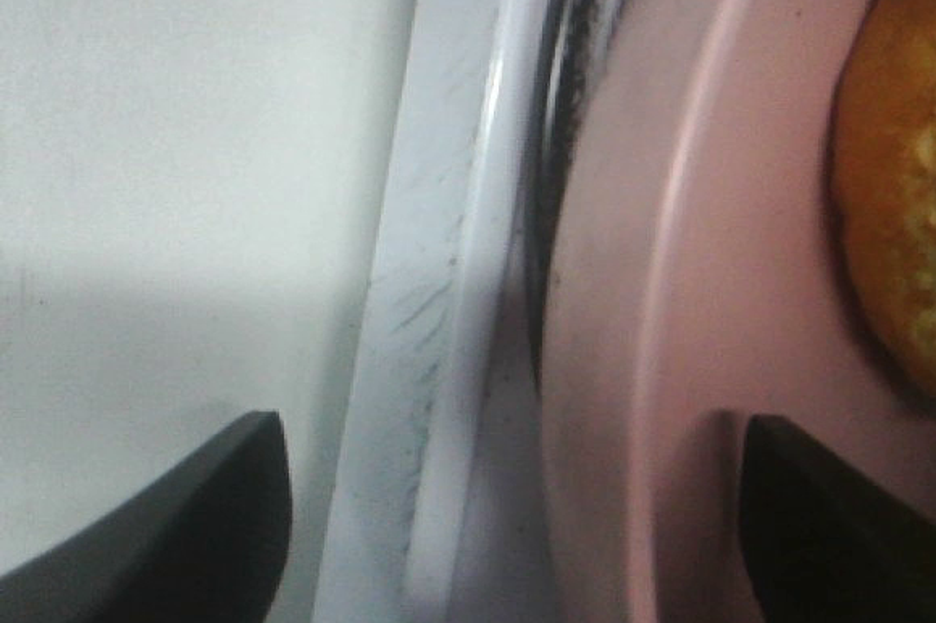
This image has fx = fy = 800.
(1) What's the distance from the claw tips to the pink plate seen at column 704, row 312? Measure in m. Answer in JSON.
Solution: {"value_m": 0.038}
